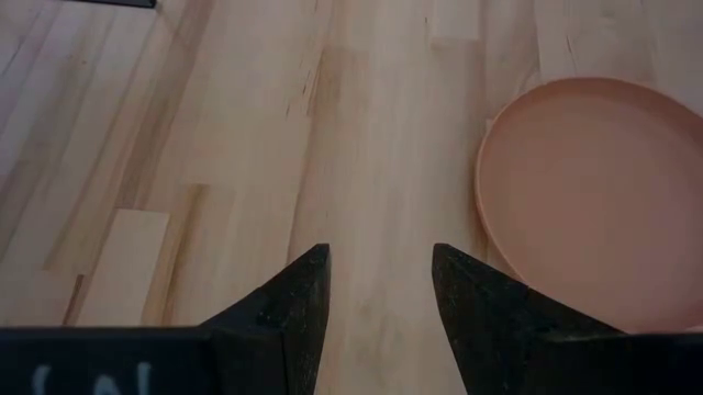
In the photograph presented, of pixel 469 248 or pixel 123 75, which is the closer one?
pixel 469 248

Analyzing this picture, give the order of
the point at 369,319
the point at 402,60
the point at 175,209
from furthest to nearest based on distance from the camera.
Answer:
the point at 402,60
the point at 175,209
the point at 369,319

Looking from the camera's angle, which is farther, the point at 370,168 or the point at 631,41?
the point at 631,41

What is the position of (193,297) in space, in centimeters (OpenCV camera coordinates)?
(-10.8, 6.5, 23.7)

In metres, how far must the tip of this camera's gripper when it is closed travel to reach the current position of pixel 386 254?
0.137

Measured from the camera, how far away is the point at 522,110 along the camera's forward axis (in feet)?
0.903

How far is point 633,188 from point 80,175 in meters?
0.415

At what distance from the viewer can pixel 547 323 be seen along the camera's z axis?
0.061 metres

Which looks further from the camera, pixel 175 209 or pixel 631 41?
pixel 631 41

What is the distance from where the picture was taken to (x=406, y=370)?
0.724ft

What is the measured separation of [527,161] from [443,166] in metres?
0.064

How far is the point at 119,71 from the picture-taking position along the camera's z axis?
0.995 feet

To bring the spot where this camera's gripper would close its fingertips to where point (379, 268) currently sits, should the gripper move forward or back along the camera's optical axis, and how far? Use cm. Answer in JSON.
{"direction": "forward", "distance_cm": 13.2}

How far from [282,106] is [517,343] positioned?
0.860 ft

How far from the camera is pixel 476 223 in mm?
252

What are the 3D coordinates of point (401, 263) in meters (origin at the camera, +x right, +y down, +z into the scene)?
(0.032, 0.043, 0.243)

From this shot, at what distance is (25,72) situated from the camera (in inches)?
11.99

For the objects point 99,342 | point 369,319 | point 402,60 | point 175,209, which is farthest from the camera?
point 402,60

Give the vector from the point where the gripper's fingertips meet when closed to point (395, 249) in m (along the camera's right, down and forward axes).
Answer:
(0.019, 0.014, 0.137)

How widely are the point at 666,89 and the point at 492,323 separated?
336 mm

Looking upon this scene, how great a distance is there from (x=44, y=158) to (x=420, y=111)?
29.8 centimetres

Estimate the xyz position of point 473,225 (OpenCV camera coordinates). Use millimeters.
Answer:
(85, 17, 251)

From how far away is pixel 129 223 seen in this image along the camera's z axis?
256 mm

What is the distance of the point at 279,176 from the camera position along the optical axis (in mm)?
266

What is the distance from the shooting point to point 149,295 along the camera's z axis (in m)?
0.238

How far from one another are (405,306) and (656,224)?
0.615ft

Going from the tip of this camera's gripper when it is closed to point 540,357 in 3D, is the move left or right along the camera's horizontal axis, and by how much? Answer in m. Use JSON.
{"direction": "right", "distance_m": 0.020}
